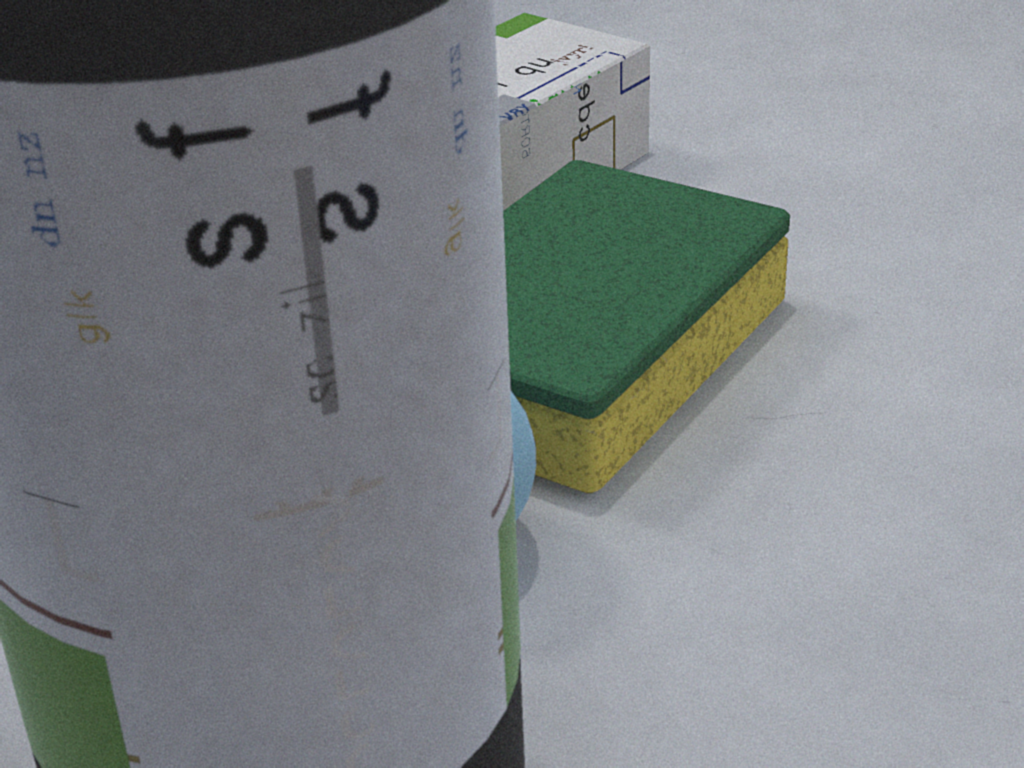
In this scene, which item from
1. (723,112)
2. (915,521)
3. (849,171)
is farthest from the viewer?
(723,112)

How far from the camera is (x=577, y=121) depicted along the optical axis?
1.495ft

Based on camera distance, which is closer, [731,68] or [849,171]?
[849,171]

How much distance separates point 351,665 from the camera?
0.21 meters

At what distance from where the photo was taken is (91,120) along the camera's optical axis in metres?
0.16

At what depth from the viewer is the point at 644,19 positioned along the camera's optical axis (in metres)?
0.58

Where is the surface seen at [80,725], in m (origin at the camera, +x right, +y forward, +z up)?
(-0.057, 0.215, -0.045)

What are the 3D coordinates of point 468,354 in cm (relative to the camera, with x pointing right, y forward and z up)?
(-0.5, 20.1, 0.4)

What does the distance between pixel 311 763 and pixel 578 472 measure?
0.465 feet

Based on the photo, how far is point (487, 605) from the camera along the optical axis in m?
0.23

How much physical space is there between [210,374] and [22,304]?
0.070ft

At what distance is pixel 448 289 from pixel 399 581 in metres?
0.04

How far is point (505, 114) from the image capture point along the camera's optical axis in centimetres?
43.3

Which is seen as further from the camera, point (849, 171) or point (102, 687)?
point (849, 171)

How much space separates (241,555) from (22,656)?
44 millimetres

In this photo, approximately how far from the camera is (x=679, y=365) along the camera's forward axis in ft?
1.20

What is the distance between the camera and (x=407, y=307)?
0.19 m

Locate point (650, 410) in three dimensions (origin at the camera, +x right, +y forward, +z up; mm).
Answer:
(31, 359, -6)

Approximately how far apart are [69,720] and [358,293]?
0.08 m

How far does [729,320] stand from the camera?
0.39 m

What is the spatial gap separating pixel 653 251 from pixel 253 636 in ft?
0.68

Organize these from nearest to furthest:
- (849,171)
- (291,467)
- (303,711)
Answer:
(291,467), (303,711), (849,171)

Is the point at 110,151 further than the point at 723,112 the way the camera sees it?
No
